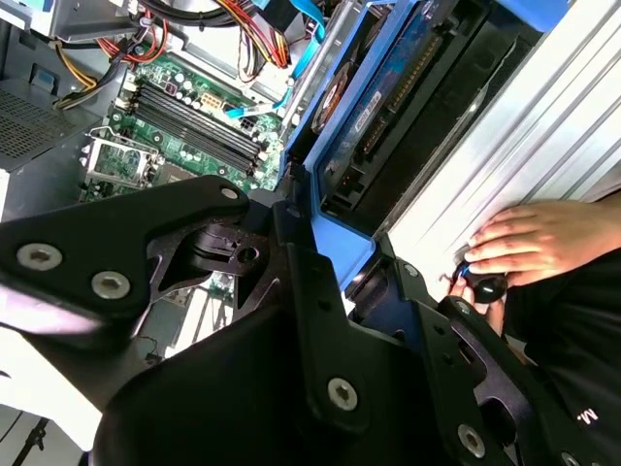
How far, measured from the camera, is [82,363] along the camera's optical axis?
62mm

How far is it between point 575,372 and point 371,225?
2.287ft

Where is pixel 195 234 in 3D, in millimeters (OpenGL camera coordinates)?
(-29, -1, -100)

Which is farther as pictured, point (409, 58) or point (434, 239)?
point (434, 239)

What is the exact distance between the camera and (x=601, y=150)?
0.43 metres

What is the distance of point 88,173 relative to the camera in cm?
39.8

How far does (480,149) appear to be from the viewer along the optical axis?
432 millimetres

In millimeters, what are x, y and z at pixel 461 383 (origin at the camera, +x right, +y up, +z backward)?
(33, -33, -81)

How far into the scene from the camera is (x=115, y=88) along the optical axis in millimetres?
386

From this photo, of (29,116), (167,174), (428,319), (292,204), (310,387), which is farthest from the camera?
(167,174)

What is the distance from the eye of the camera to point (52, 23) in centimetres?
22.4

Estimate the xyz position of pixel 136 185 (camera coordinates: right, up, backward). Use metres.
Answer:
(-0.192, 0.050, -0.426)

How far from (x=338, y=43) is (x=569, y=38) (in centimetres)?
28.2

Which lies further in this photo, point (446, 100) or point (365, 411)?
point (446, 100)

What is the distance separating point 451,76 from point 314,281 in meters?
0.07

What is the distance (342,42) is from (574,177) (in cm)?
36.4

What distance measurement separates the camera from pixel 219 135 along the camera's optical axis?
0.40 m

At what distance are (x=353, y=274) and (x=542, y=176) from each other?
1.353 ft

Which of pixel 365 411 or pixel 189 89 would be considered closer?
pixel 365 411

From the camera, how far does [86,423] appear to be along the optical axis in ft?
0.20

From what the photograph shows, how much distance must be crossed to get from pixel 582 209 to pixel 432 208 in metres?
0.17

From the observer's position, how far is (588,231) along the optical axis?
43.8 cm

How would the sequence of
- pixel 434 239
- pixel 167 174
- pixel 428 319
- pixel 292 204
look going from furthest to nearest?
pixel 434 239, pixel 167 174, pixel 292 204, pixel 428 319
